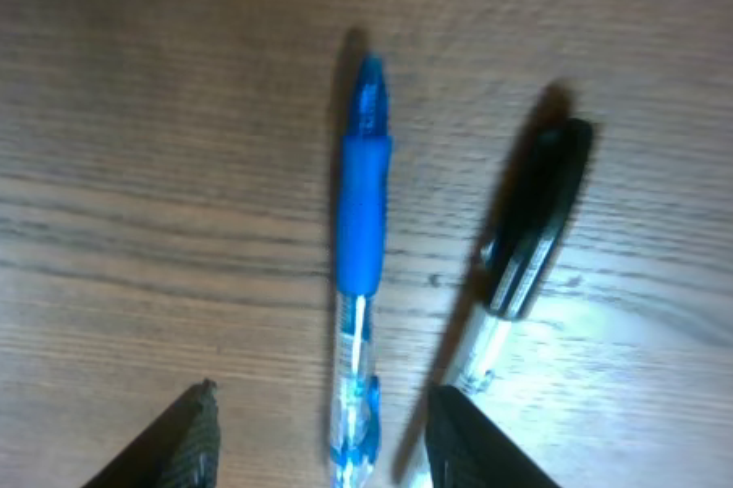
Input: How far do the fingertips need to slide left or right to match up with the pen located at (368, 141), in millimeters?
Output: 9 millimeters to the right
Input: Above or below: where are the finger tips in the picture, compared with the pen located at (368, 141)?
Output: below
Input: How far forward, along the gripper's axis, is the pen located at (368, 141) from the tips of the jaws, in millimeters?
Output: 42 millimeters
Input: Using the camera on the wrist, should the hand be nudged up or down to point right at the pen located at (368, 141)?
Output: up
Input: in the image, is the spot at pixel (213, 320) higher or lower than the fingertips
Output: higher
